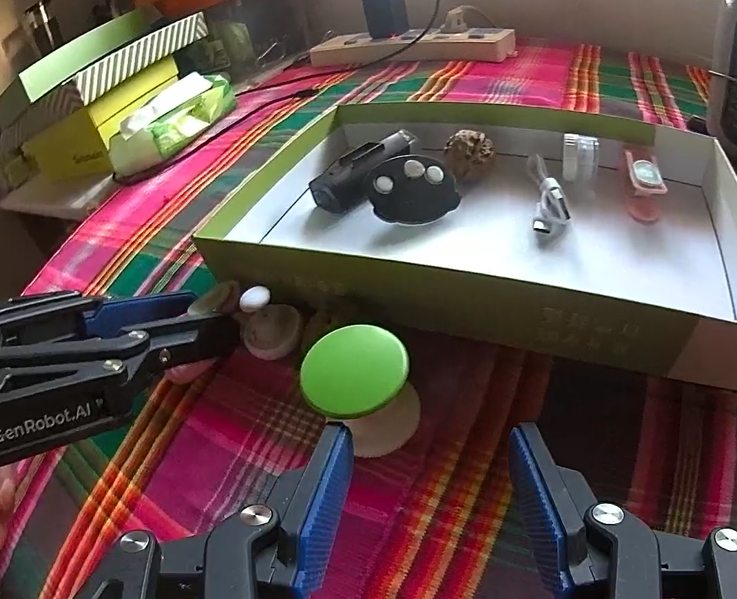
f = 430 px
Looking at this photo, is the point at x=69, y=383 or the point at x=344, y=233 farther from where the picture was taken? point at x=344, y=233
What's the camera's distance to the point at x=285, y=427? Use millimeters. A rough figure will do. 151
What is the Euclidean distance between the point at x=713, y=81 and the point at x=233, y=210? Use millimeters. A rough figure will do. 314
Relative to the camera, is the point at x=570, y=67 nearer than the point at x=233, y=210? Return a boolean. false
How far are the point at x=285, y=427 and the point at x=344, y=233 from each other? Use millimeters. A rough figure will do. 106
